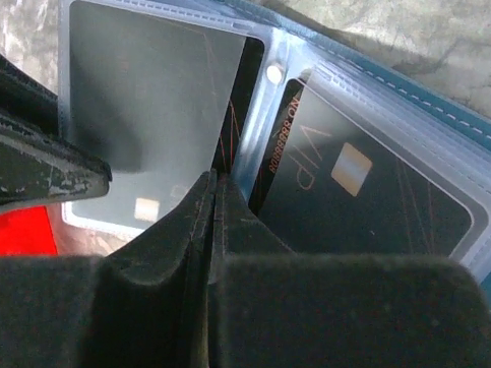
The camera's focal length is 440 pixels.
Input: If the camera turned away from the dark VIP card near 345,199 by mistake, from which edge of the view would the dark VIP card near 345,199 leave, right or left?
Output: right
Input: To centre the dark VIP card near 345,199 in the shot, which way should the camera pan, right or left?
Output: right
